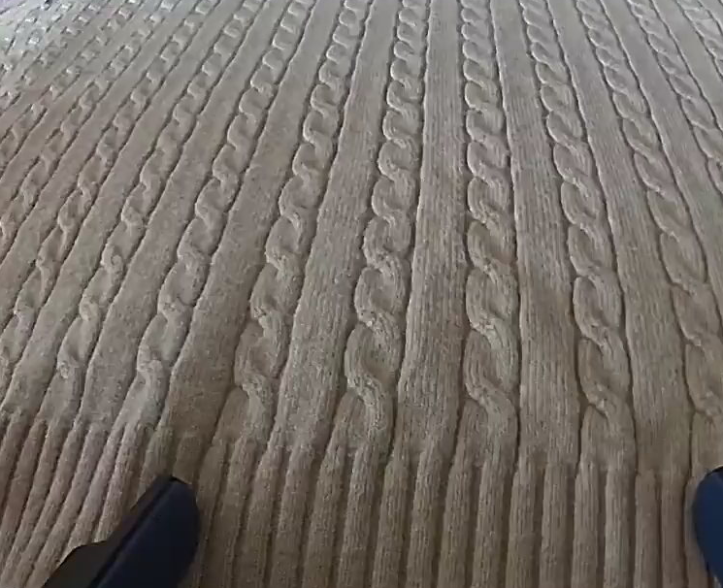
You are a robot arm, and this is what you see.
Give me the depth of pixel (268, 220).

6.6 inches

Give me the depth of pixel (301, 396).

5.1 inches

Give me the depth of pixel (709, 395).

4.6 inches

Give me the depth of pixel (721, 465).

4.2 inches

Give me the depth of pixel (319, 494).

4.6 inches

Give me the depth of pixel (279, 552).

4.3 inches

